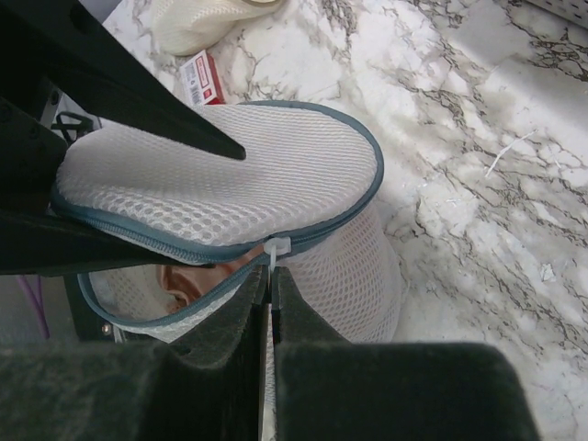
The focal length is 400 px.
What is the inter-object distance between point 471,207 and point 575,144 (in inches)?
2.79

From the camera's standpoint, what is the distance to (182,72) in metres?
0.44

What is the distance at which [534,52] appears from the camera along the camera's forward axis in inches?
10.76

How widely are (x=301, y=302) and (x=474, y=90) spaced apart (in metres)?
0.25

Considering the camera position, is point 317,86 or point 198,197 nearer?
point 198,197

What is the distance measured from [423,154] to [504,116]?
59mm

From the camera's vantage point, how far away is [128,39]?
537 millimetres

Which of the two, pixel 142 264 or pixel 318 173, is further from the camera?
pixel 318 173

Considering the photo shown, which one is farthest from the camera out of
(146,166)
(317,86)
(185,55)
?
(185,55)

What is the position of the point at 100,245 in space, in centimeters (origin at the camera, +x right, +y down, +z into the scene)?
(-6.5, 0.9, 13.2)

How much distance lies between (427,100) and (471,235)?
0.11 meters

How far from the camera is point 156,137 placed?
17.9 centimetres

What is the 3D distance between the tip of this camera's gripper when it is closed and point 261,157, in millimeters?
58

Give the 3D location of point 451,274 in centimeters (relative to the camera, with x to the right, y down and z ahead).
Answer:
(10.5, 3.6, 26.5)

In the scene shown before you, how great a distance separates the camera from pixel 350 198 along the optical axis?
0.16 metres

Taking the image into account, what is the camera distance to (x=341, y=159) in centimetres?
18.5

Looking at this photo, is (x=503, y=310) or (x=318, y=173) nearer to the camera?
(x=318, y=173)

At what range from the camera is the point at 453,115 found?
0.29m

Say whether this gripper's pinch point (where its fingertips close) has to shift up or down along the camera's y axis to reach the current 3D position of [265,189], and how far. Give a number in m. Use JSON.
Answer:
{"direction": "up", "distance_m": 0.032}

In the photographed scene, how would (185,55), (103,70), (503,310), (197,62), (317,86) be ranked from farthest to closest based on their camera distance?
(185,55), (197,62), (317,86), (503,310), (103,70)

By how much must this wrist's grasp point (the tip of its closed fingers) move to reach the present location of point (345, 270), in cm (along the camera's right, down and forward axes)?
(3.2, 0.3, 3.3)

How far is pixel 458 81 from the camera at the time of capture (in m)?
0.29

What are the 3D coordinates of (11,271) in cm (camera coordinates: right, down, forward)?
(-8.3, 1.5, 11.4)

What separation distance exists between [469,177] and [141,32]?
18.20 inches

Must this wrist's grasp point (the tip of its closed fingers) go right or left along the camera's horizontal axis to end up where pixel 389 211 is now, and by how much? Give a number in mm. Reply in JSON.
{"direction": "right", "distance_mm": 79}

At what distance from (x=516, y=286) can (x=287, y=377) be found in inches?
10.04

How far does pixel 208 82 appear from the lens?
0.41 m
